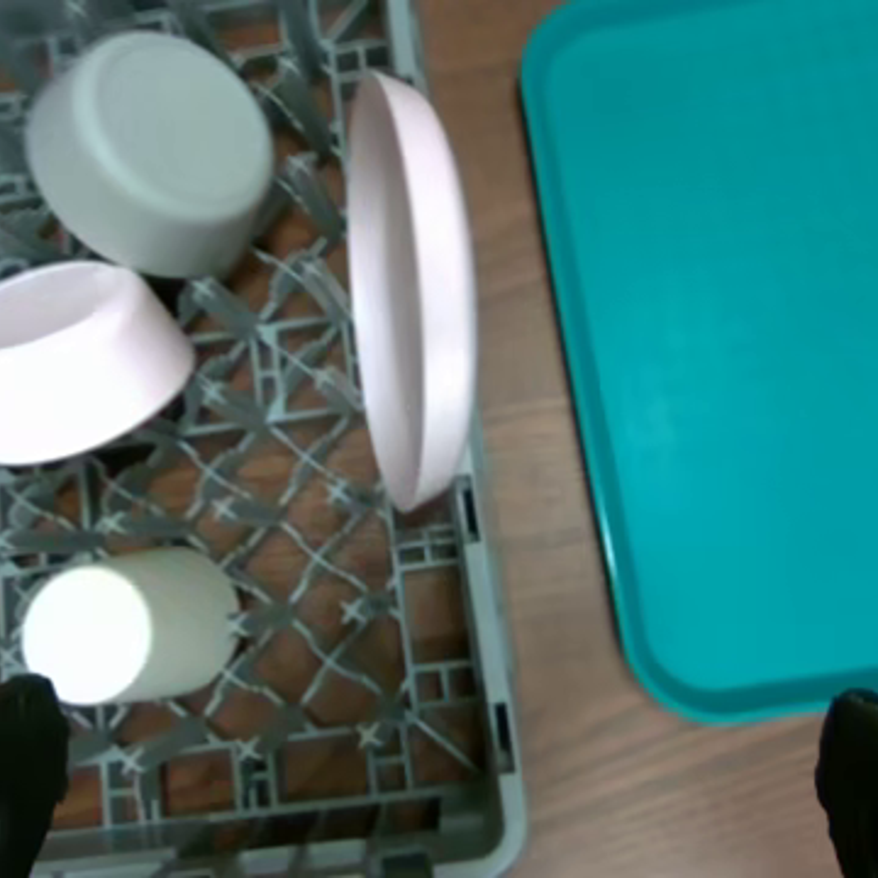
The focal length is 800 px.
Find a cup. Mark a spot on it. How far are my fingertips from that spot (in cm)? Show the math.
Where the fingertips would meet: at (438, 721), depth: about 9.5 cm
Cup: at (147, 132), depth: about 36.0 cm
Forward = object depth - fingertip depth = 36.0 - 9.5 = 26.5 cm
Right of the fingertips: about -13.6 cm
Down from the fingertips: about -17.5 cm
Total distance = sqrt(forward^2 + right^2 + down^2) = sqrt(26.5^2 + (-13.6)^2 + (-17.5)^2) = 34.5 cm
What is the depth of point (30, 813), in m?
0.088
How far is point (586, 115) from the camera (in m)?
0.463
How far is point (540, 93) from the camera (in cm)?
46.2
